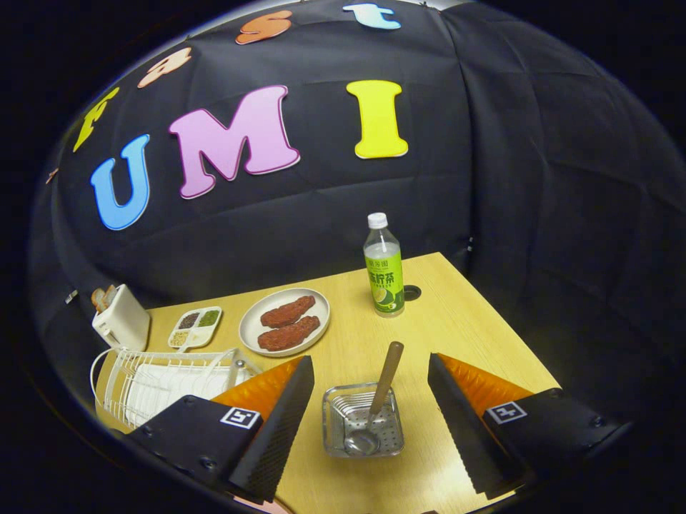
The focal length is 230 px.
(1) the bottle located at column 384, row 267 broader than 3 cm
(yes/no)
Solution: yes
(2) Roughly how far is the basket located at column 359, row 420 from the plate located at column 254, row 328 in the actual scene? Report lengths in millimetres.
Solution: 315 mm
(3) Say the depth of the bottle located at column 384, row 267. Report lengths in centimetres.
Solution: 36.3 cm
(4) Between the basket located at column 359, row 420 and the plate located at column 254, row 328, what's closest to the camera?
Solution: the basket
